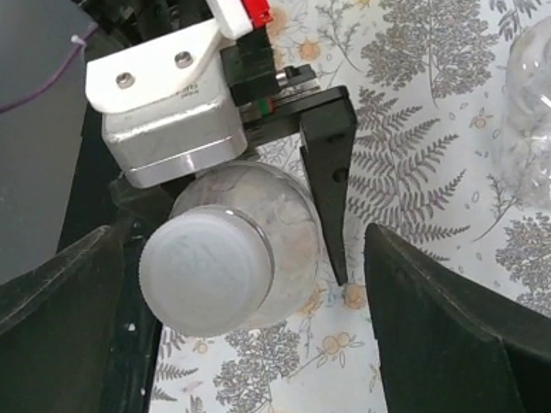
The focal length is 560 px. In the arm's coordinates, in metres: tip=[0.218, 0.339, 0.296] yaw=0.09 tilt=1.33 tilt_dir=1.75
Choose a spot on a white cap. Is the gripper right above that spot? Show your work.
White cap: pixel (208, 260)
Where the gripper would land: (242, 238)
Offset right in the picture ~ -0.003 m
Offset up in the picture ~ -0.010 m
Picture right, in the arm's axes = (cos(yaw), sin(yaw)) = (cos(0.09), sin(0.09)) = (0.996, 0.090)
Picture up, in the arm's axes = (-sin(yaw), cos(yaw)) = (-0.090, 0.996)
Move = offset right * picture right + offset up * picture up = -0.003 * (0.996, 0.090) + (-0.010) * (-0.090, 0.996) = (-0.002, -0.010) m
Goal = tip + move = (0.218, 0.339) + (-0.002, -0.010) = (0.216, 0.329) m
Distance to move = sqrt((-0.002)**2 + (-0.010)**2) = 0.010 m
Lined up (within 0.02 m)? 0.010 < 0.02, so yes
